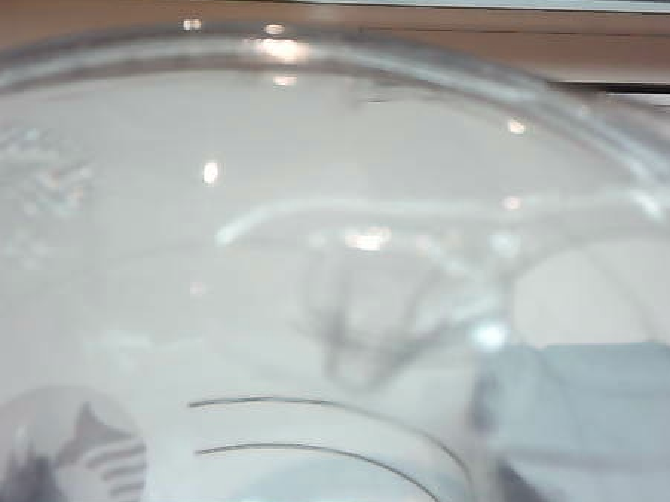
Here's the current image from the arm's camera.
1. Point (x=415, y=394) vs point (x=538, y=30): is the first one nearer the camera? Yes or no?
Yes.
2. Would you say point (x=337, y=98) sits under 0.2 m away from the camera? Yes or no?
No.
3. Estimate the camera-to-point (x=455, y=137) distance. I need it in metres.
0.36
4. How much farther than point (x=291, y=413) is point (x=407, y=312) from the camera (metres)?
0.04
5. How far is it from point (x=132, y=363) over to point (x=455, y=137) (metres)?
0.21
